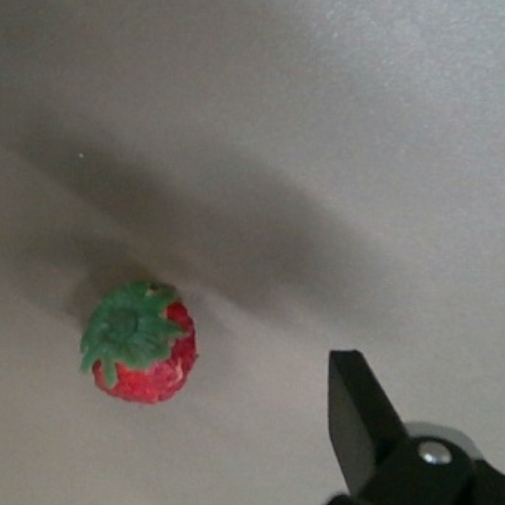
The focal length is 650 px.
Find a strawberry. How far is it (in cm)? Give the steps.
Location: (138, 343)
Opposite edges: (116, 395), (166, 287)
Apparent span = sqrt((166 - 116)^2 + (395 - 287)^2) = 119 px
Real span: about 3.2 cm
Distance = focal length * real span / apparent span = 650 * 3.2 / 119 = 17.5 cm
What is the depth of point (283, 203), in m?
0.173
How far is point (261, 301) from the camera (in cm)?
18.2
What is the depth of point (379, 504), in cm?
9.5
